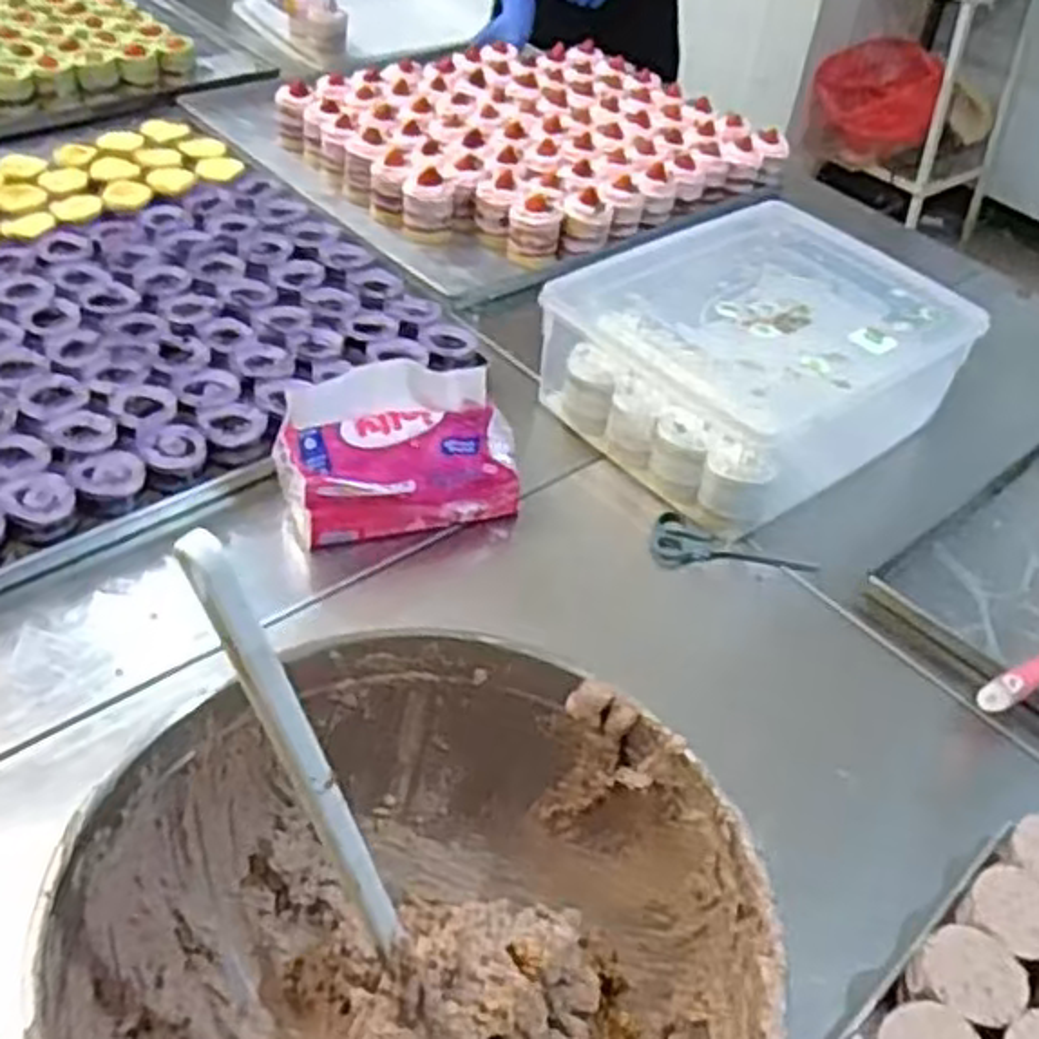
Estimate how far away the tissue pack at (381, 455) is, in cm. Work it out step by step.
Edge pixels: (275, 470), (508, 428)
Physical span: about 20.0 cm
Span in pixels = sqrt((508 - 275)^2 + (470 - 428)^2) = 237 px
Focal length: about 1080 px
Distance from the camera = focal length * physical span / span in pixels = 1080 * 20.0 / 237 = 91.1 cm
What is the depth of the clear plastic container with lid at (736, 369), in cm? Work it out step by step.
Edge pixels: (583, 267), (884, 454)
Physical span: about 35.3 cm
Span in pixels = sqrt((884 - 583)^2 + (454 - 267)^2) = 354 px
Distance from the camera = focal length * physical span / span in pixels = 1080 * 35.3 / 354 = 107.7 cm
